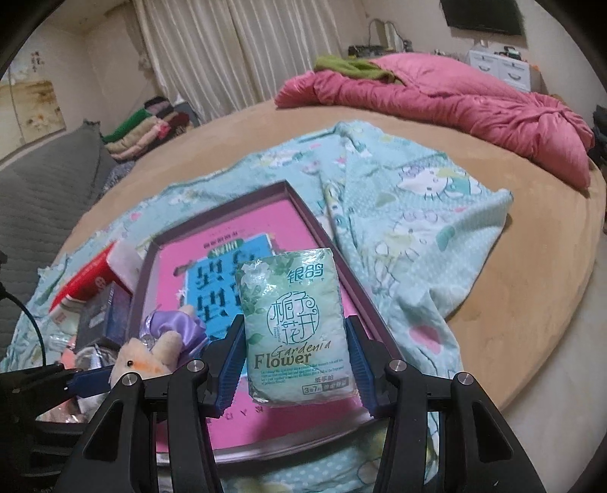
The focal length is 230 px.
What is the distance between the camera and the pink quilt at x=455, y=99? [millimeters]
371 millimeters.
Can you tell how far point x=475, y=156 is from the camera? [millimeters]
308 millimeters.
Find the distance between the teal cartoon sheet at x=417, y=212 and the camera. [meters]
0.241 meters.
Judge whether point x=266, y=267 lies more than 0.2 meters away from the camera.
No.
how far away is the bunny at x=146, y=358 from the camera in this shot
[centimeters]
11.4 centimeters.
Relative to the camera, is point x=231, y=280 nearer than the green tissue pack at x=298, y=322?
No.
